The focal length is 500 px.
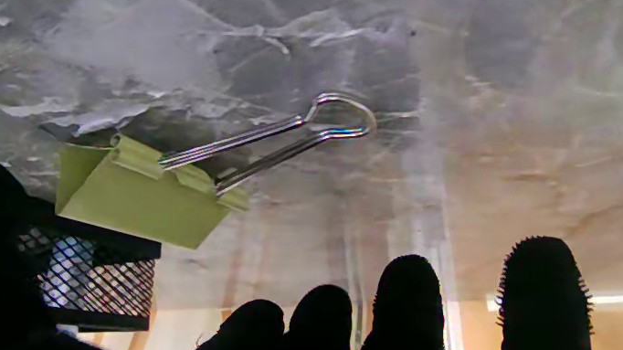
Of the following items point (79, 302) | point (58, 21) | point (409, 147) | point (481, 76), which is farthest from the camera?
point (79, 302)

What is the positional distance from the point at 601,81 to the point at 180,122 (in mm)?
97

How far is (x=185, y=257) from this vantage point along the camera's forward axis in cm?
27.1

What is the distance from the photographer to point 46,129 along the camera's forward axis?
12.7 centimetres

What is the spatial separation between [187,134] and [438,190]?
3.50 inches

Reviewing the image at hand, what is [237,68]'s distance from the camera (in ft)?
0.339

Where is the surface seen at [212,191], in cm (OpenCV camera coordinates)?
(-3.0, 0.5, 14.7)

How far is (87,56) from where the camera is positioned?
98 millimetres

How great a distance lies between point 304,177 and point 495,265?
6.78 inches

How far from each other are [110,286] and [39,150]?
91 mm

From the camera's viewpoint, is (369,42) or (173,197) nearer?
(369,42)

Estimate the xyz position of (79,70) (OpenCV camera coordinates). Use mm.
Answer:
(-49, -22, 103)

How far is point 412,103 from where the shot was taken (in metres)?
0.119

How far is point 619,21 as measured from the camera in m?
0.092

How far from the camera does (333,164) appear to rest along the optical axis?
15.2 cm

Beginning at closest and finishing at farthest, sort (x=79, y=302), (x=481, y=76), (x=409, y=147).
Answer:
(x=481, y=76) < (x=409, y=147) < (x=79, y=302)

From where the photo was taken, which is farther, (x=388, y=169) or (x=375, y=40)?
(x=388, y=169)

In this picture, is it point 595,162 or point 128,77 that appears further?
point 595,162

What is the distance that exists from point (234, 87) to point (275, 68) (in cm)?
1.2

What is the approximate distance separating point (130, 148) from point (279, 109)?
4.1cm

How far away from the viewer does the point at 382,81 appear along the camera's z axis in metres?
0.110

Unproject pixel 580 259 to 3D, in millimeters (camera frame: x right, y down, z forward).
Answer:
(140, 44, 272)

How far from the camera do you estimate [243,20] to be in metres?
0.090
